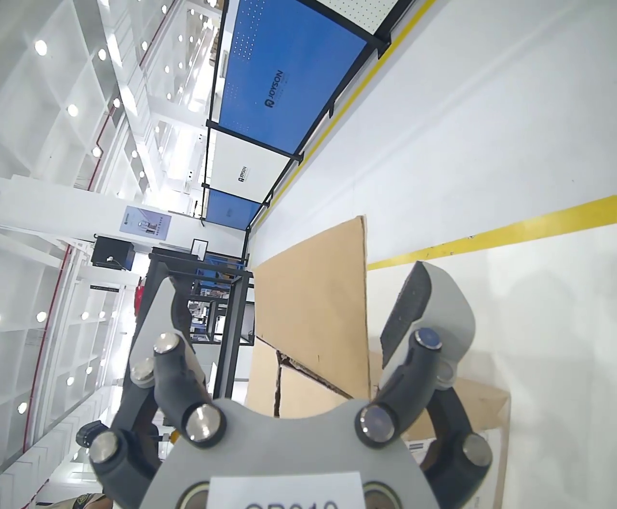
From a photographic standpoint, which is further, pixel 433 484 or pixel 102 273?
pixel 102 273

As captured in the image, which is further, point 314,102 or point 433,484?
point 314,102

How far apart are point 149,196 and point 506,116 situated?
583.6cm

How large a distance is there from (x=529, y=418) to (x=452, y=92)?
4.553 ft

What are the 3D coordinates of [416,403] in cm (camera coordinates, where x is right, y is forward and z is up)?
(3.1, 6.3, -3.9)

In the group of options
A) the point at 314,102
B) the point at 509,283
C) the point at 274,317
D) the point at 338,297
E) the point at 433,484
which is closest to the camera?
the point at 433,484

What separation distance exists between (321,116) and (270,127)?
55.7 cm

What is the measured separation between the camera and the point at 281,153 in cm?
281.8

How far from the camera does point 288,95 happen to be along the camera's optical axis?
82.50 inches

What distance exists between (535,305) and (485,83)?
1.209 m

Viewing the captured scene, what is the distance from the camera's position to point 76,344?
13.461 feet

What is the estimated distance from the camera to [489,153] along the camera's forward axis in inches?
33.51

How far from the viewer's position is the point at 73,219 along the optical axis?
3173mm

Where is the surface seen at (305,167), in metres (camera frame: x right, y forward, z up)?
(0.041, 2.664, 1.074)

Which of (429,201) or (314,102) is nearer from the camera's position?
(429,201)

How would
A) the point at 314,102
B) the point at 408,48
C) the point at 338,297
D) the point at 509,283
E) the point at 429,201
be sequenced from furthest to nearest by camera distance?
the point at 314,102
the point at 408,48
the point at 429,201
the point at 509,283
the point at 338,297

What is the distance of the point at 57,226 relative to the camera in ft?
10.077

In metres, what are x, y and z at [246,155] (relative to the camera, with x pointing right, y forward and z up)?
(-0.718, 2.928, 1.332)

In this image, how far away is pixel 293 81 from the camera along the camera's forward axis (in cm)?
195.7

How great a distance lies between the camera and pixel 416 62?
4.230 feet

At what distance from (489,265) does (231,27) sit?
2.322 m

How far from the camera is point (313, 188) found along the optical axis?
237.2 centimetres

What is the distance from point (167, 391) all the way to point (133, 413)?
17mm
